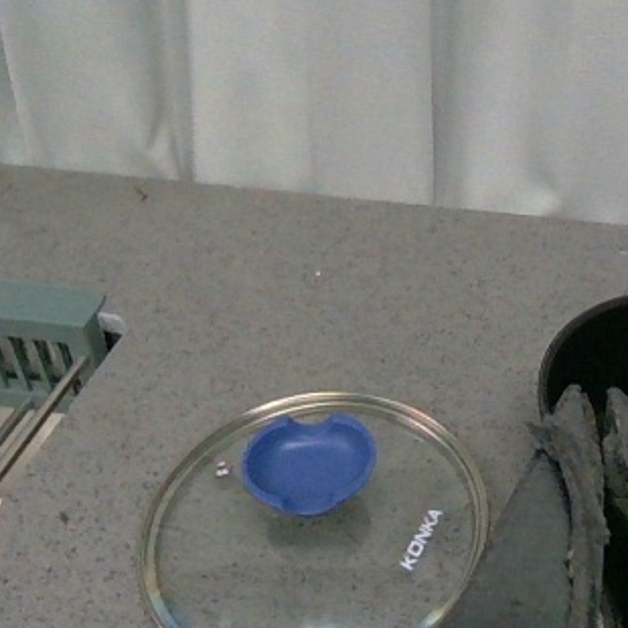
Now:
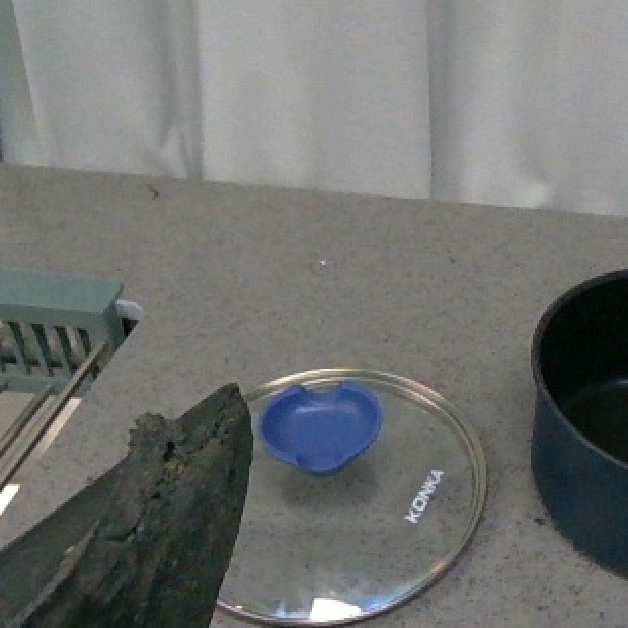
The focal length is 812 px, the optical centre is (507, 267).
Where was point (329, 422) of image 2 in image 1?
[318, 458]
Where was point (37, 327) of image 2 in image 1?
[15, 340]
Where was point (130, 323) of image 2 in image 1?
[113, 337]
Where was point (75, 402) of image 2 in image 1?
[57, 417]
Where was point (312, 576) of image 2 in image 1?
[299, 627]
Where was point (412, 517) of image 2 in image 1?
[407, 563]
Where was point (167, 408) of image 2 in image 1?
[147, 433]
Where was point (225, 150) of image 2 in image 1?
[218, 151]
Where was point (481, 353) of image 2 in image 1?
[483, 375]
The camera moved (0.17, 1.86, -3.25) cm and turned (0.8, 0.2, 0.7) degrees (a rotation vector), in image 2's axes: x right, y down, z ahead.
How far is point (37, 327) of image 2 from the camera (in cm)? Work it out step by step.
Same point in image 1: (15, 340)
Lens distortion: small
With the camera's turn undone = (15, 340) rotated by (-0.8, -0.2, -0.7) degrees = (11, 358)
Disparity in y = 358 − 327 = 31 px
Pixels from centre = 358 − 267 = 91 px
Depth = (focal length × move down − pixels from centre × move ahead) ÷ disparity = (812 × 1.86 − 91 × (-3.25)) ÷ 31 = (1510.32 − (-295.75)) ÷ 31 = 1806.07 ÷ 31 = 58.3 cm
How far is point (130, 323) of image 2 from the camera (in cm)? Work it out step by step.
Same point in image 1: (113, 337)
Lens distortion: small
With the camera's turn undone = (113, 337) rotated by (-0.8, -0.2, -0.7) degrees = (110, 353)
Disparity in y = 353 − 323 = 30 px
Pixels from centre = 353 − 267 = 86 px
Depth = (focal length × move down − pixels from centre × move ahead) ÷ disparity = (812 × 1.86 − 86 × (-3.25)) ÷ 30 = (1510.32 − (-279.5)) ÷ 30 = 1789.82 ÷ 30 = 59.7 cm
